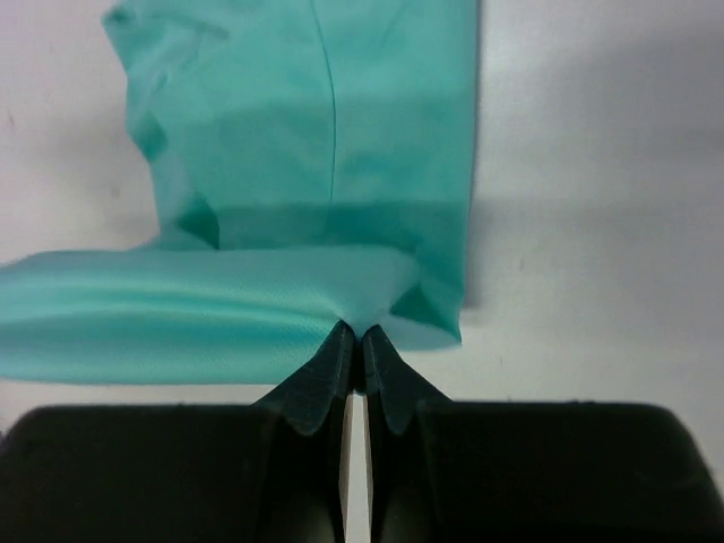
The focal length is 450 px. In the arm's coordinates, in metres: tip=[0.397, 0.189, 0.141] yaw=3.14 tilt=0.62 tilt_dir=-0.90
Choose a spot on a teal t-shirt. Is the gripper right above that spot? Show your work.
Teal t-shirt: pixel (306, 137)
Going straight down, the gripper lands at: (445, 225)
Error right in the image ≈ -0.089 m
Error up in the image ≈ 0.045 m
Image right, in the arm's axes = (cos(yaw), sin(yaw)) = (cos(3.14), sin(3.14)) = (-1.000, 0.002)
Image up, in the arm's axes = (-sin(yaw), cos(yaw)) = (-0.002, -1.000)
Move = error right × image right + error up × image up = -0.089 × (-1.000, 0.002) + 0.045 × (-0.002, -1.000) = (0.089, -0.045) m
New position = tip + move = (0.397, 0.189) + (0.089, -0.045) = (0.486, 0.144) m
Length of the move = √(0.089² + (-0.045)²) = 0.100 m
Lined up (within 0.02 m)? 0.100 ≥ 0.02, so no
